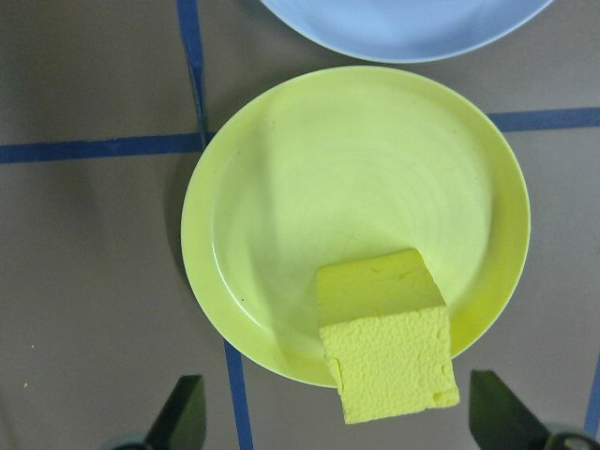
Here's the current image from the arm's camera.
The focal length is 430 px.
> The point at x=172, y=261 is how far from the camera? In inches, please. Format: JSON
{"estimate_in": 10.5}
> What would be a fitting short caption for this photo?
Yellow foam block on a plate
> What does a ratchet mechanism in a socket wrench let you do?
It lets you keep turning a fastener in one direction without removing the wrench to reset it.
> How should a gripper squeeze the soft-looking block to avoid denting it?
Gently, with light pressure
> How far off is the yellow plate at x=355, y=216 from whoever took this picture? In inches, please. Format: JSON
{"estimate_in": 9.9}
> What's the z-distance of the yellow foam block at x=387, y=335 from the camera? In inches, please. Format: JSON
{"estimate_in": 7.9}
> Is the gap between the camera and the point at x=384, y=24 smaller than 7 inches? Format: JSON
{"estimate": false}
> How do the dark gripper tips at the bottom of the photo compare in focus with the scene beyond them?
The gripper tips look blurry, while the scene beyond them is sharper.
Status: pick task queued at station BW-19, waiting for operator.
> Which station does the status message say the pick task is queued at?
The pick task is queued at station BW-19.
